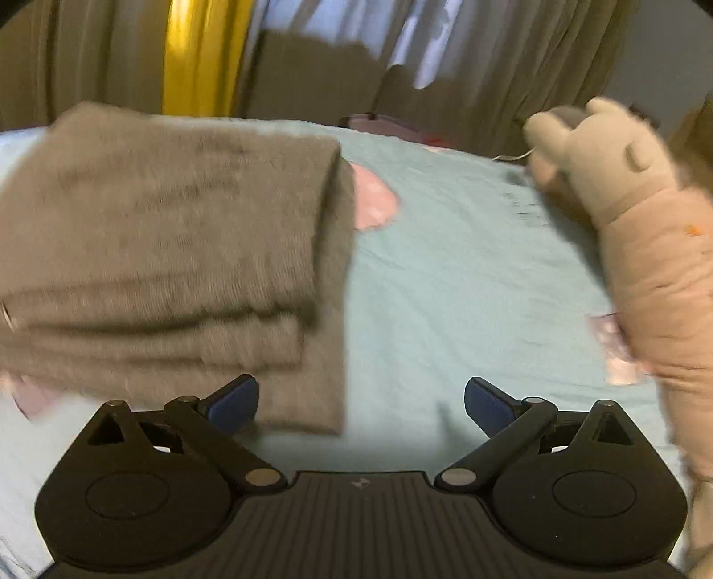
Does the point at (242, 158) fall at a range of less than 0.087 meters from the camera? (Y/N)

N

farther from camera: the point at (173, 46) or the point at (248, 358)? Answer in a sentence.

Of the point at (173, 46) and the point at (248, 358), the one with the larger depth is the point at (173, 46).

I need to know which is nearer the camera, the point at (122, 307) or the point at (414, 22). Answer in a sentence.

Measured from the camera, the closer of the point at (122, 307) and the point at (414, 22) is the point at (122, 307).

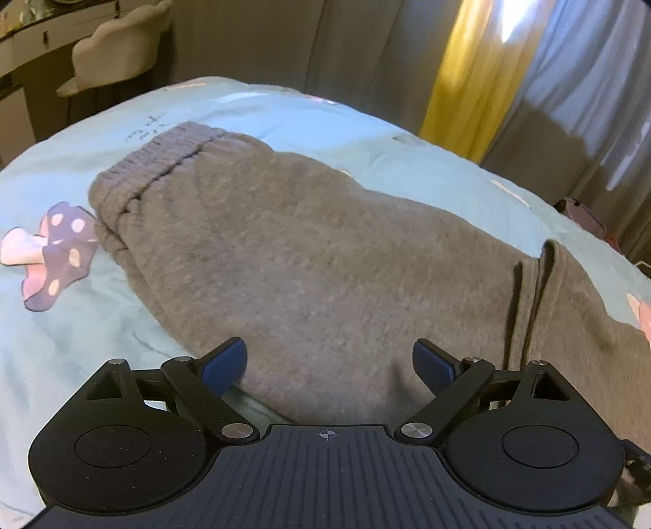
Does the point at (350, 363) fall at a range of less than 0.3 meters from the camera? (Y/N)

Y

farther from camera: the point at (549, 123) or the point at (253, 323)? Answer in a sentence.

Of the point at (549, 123) and the point at (253, 323), the one with the larger depth is the point at (549, 123).

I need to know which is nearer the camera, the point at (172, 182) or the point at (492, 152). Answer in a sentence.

Measured from the camera, the closer of the point at (172, 182) and the point at (492, 152) is the point at (172, 182).

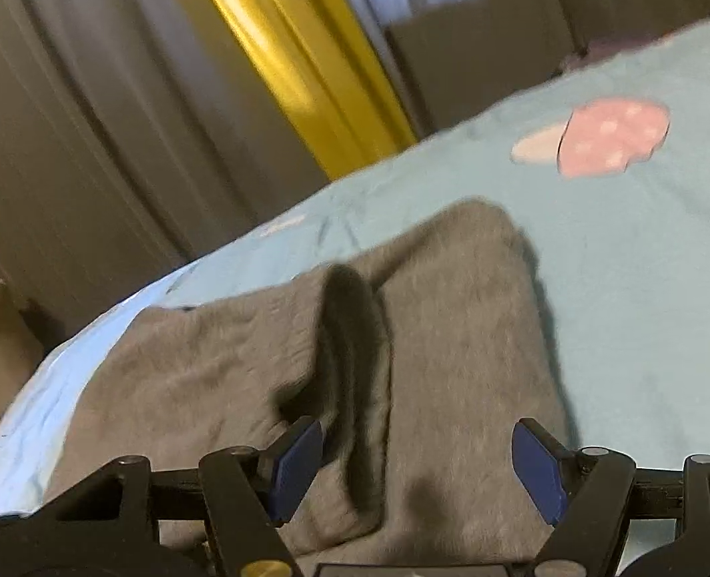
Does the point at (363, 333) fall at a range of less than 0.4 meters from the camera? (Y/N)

Y

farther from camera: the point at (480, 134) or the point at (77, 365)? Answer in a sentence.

Of the point at (480, 134) and the point at (77, 365), the one with the larger depth is the point at (77, 365).

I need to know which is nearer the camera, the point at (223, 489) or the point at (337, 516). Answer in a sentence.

Measured from the camera, the closer of the point at (223, 489) and the point at (337, 516) is the point at (223, 489).

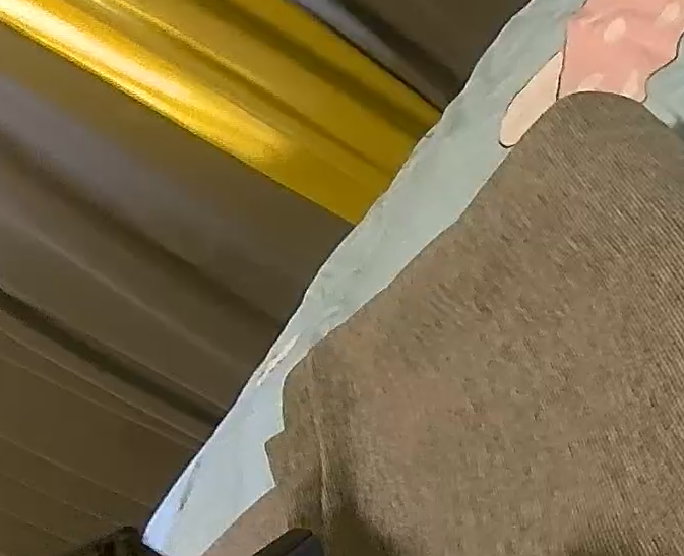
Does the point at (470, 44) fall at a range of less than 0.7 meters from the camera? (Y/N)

N

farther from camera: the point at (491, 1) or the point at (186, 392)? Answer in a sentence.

Of the point at (491, 1) and the point at (186, 392), the one with the larger depth is the point at (186, 392).

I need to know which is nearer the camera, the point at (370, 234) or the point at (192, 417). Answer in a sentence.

Measured from the camera, the closer of the point at (370, 234) and the point at (192, 417) is the point at (370, 234).

